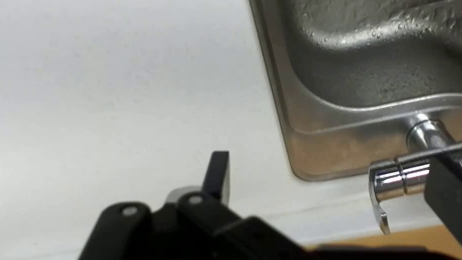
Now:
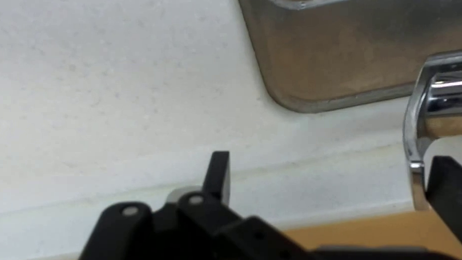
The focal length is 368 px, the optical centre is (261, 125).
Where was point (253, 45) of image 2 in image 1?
[287, 150]
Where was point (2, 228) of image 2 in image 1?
hidden
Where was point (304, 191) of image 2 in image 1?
[312, 226]
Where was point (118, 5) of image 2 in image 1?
[227, 135]
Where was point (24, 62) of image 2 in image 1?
[175, 158]
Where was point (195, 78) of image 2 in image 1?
[257, 165]
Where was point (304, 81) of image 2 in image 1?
[312, 166]
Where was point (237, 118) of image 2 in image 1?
[276, 185]
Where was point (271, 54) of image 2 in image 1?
[295, 154]
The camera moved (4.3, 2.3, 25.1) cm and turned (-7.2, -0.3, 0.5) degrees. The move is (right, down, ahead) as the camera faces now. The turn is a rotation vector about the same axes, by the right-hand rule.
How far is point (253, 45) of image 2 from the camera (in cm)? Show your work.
Match in image 1: (287, 150)
Lens distortion: small
With the camera's turn undone = (287, 150) rotated by (7.2, 0.3, -0.5) degrees = (289, 103)
Parallax in y = 103 - 45 = 58 px
Pixels from centre = 103 - 125 = -22 px
Depth = (focal length * move down - pixels from centre * move ahead) / parallax = (368 * 2.3 - (-22) * 25.1) / 58 = (846.4 - (-552.2)) / 58 = 1398.6 / 58 = 24.1 cm
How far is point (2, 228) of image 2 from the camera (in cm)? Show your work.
Match in image 1: hidden, so can't triangulate
Estimated depth: about 35.6 cm
